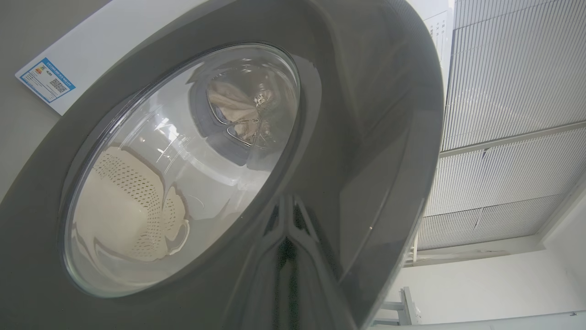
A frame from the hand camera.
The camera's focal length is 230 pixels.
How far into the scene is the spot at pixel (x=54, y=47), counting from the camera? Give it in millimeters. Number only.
348
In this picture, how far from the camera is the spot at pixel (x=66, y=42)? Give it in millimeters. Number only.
342
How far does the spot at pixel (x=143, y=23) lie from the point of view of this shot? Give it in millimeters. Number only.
322
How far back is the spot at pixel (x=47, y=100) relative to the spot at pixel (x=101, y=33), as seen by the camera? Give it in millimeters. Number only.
93
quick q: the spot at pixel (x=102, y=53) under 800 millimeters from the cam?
yep
